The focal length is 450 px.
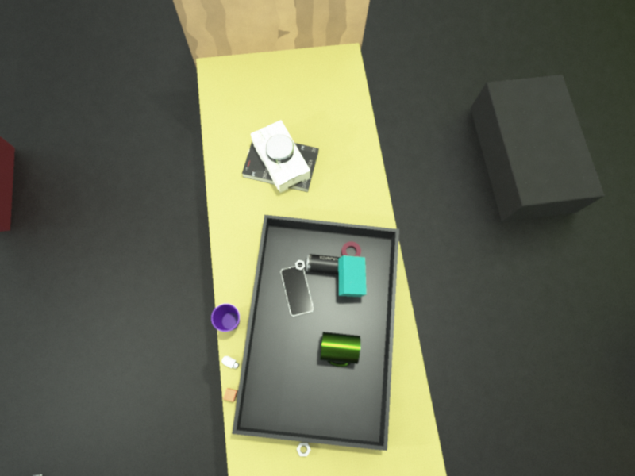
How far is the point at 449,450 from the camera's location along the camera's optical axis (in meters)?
1.977

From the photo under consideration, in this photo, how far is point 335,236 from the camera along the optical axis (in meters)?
1.385

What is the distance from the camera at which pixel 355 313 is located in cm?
131.8

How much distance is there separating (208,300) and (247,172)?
929 millimetres

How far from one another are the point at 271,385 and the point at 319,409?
5.78 inches

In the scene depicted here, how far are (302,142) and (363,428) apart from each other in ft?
2.922

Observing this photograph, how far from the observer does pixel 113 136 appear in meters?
2.366

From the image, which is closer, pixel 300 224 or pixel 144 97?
pixel 300 224

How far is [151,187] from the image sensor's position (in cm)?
228.9

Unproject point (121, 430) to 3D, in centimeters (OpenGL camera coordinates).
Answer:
(-85.6, -83.9, -195.7)

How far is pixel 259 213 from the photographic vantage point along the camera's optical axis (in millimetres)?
1401

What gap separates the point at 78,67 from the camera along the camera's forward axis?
8.140 ft

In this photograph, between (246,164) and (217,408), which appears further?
(217,408)

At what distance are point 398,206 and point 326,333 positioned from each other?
1.224m

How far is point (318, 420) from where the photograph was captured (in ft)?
4.035

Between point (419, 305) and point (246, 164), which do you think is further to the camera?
point (419, 305)

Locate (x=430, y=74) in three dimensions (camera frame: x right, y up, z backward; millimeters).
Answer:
(640, 922, -2540)
